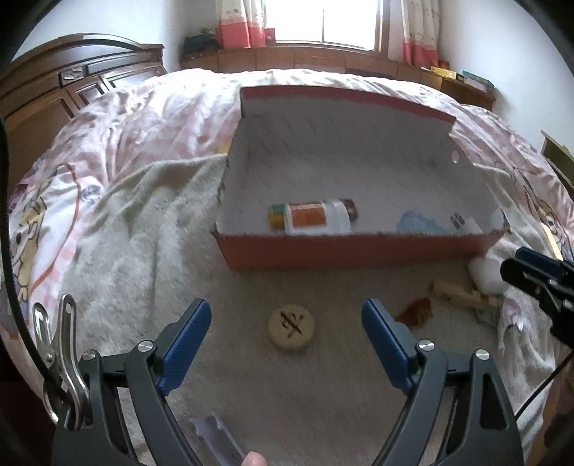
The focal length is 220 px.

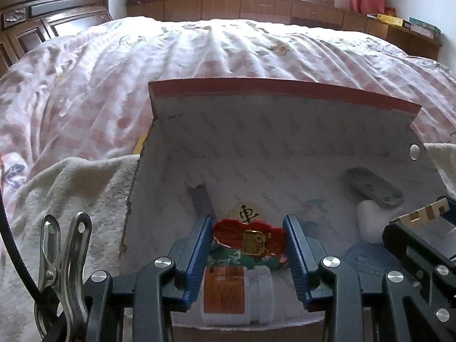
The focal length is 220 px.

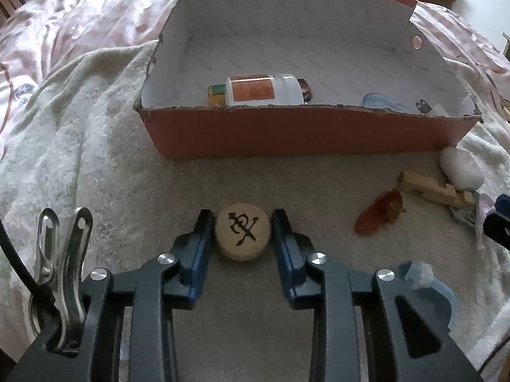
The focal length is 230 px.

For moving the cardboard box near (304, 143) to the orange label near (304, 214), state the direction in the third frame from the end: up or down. down
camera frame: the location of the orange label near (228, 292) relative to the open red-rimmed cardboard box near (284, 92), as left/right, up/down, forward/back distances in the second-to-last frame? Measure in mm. left 41, down 132, back 67
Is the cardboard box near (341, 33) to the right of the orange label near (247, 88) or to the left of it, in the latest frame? right
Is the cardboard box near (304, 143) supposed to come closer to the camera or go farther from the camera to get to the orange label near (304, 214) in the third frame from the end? closer
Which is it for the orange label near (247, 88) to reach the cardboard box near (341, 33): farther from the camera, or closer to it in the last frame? farther
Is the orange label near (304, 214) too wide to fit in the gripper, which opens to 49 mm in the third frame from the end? No
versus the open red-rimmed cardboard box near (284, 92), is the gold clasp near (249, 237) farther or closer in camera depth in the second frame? closer
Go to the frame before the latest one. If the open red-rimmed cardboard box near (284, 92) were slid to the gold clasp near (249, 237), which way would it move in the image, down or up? down
